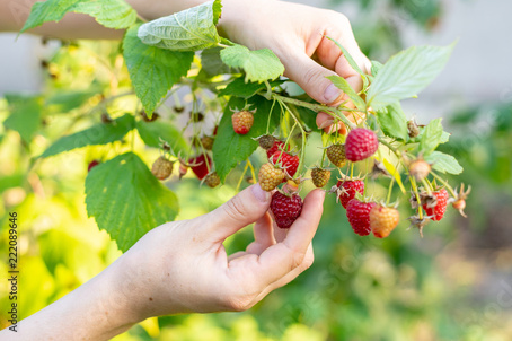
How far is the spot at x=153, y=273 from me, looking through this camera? It's 50.5 cm away.
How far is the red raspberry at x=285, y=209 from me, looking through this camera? It's 49.5 cm away.
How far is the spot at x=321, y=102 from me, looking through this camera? It's 47.7 cm away.
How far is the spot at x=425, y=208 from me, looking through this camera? It's 44.7 cm away.
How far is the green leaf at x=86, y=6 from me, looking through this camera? It's 49.4 cm away.
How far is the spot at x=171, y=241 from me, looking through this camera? It's 50.3 cm away.
